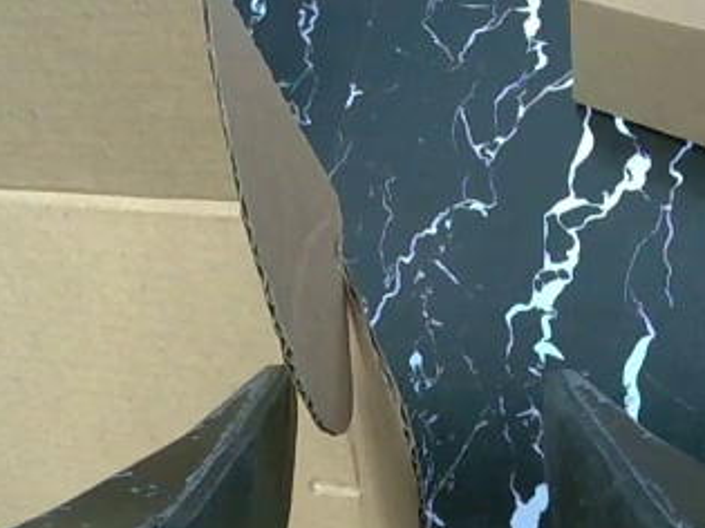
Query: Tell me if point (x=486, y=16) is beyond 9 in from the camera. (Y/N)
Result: Y
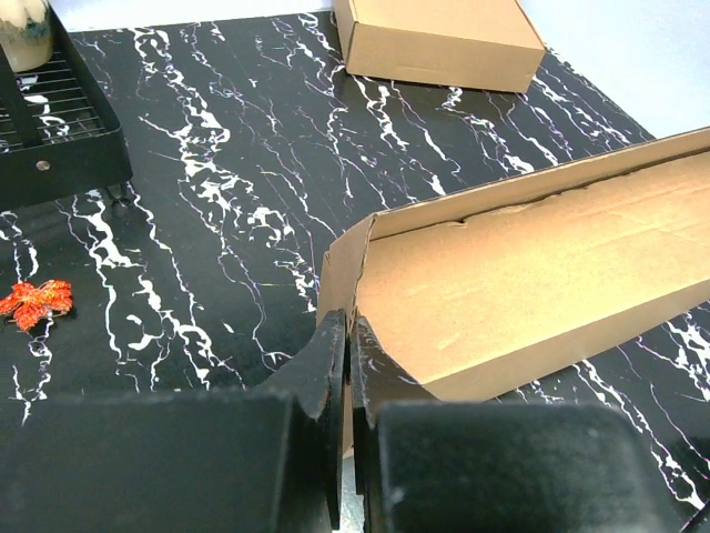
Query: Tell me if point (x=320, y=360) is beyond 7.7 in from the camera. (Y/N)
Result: N
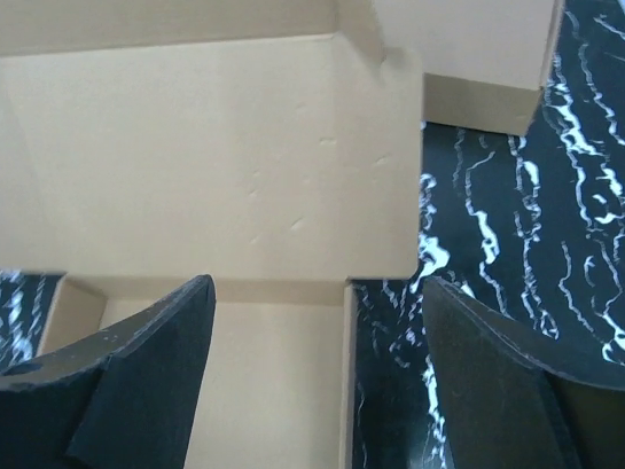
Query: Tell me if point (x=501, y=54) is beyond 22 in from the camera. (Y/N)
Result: N
